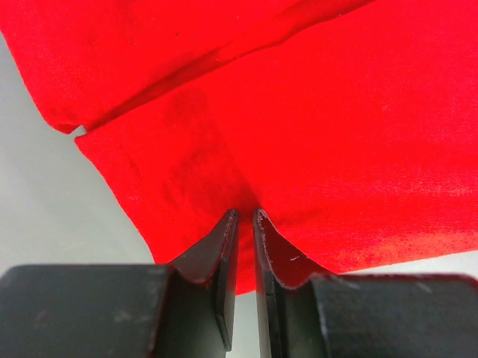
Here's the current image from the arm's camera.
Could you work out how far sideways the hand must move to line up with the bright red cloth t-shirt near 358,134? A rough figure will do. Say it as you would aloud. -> right by two inches
